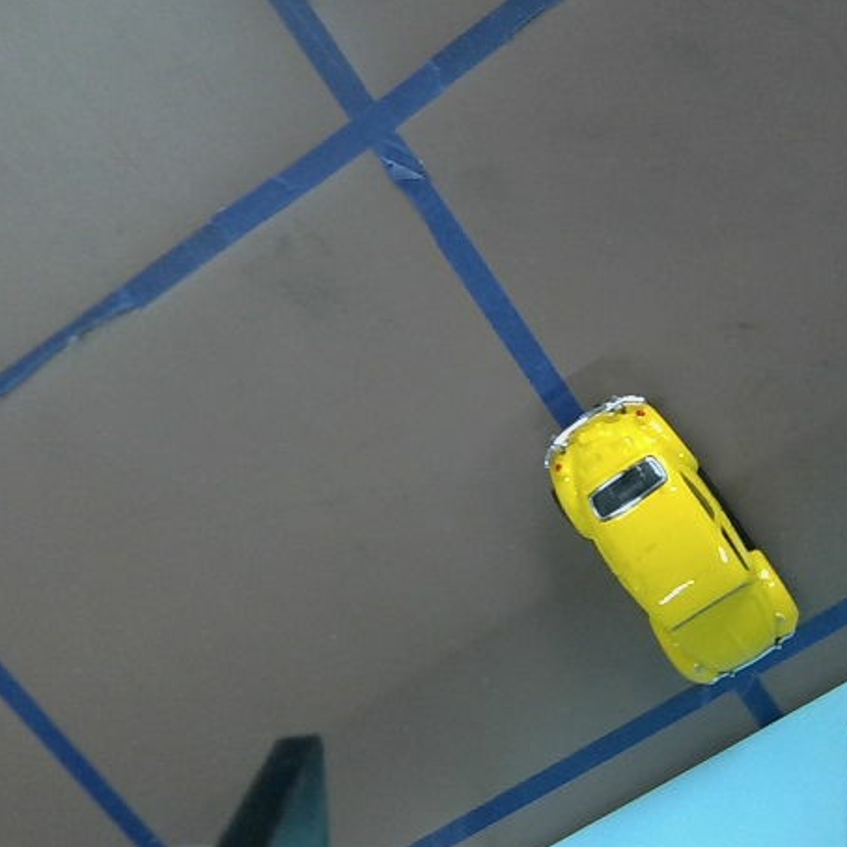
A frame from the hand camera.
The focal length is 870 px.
From the fingertips, how far forward (along the gripper axis) is the yellow beetle car, in centimetres? Reply in plain English.
I'd say 12.0 cm.
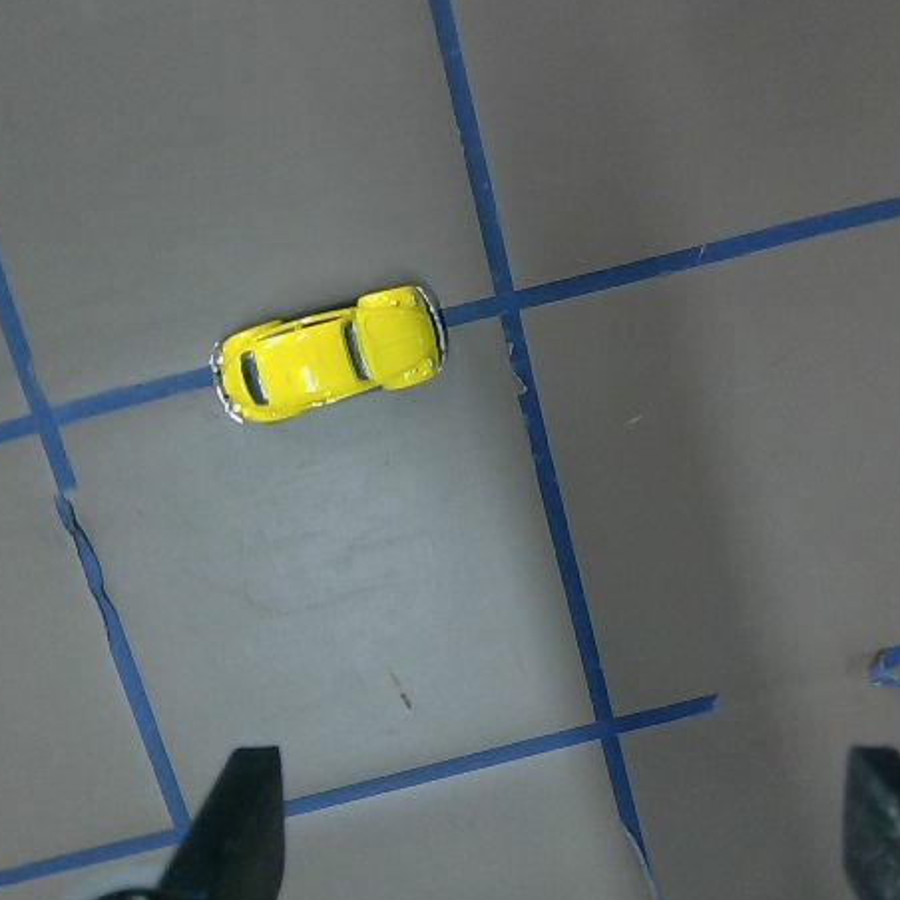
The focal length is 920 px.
From the fingertips, how far forward (along the gripper axis) is the yellow beetle car, in centimetres? Reply in plain English.
I'd say 27.7 cm.
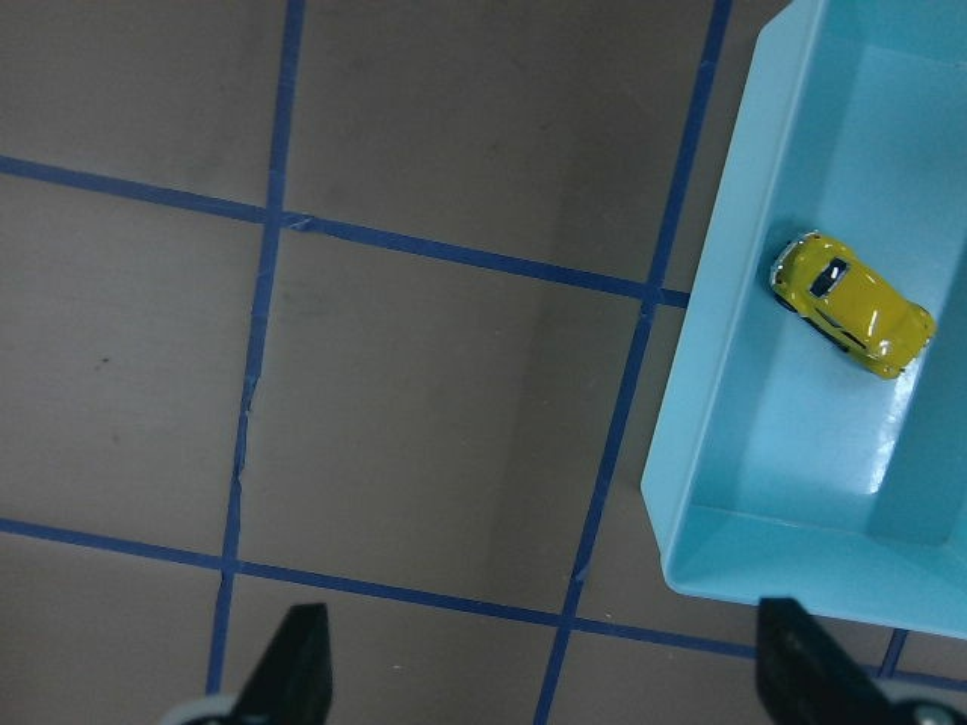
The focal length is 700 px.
From the fingertips, how far forward (along the gripper axis) is the yellow beetle car, in centimetres? Reply in plain English.
I'd say 25.7 cm.
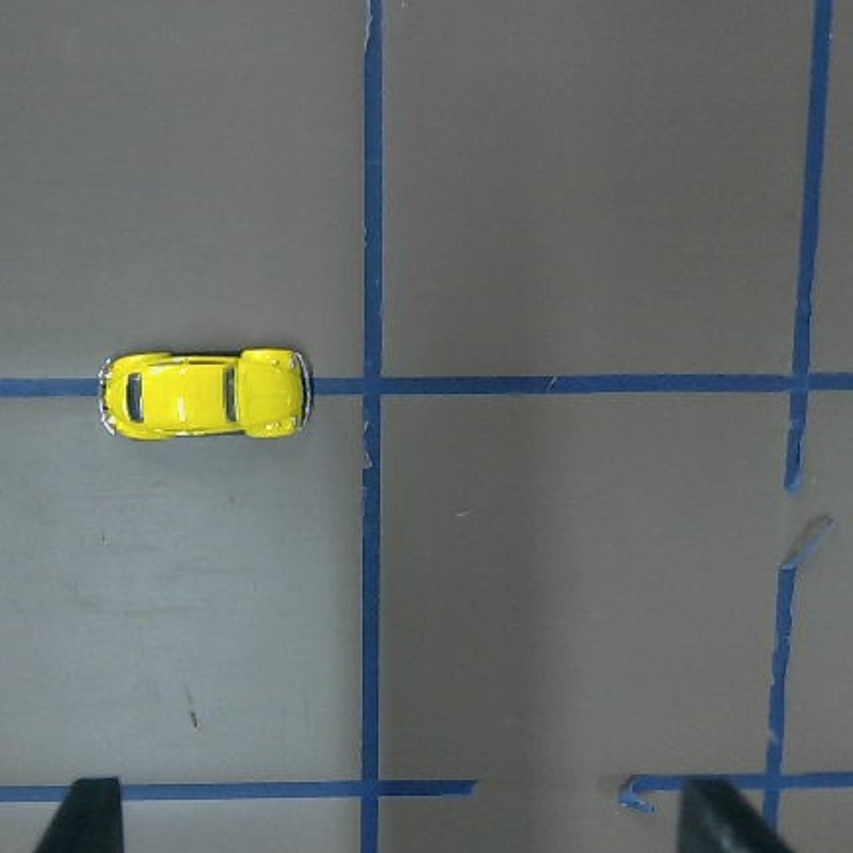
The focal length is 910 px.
From the fingertips, how far forward (along the gripper axis) is the yellow beetle car, in centimetres? Reply in plain English.
I'd say 32.7 cm.
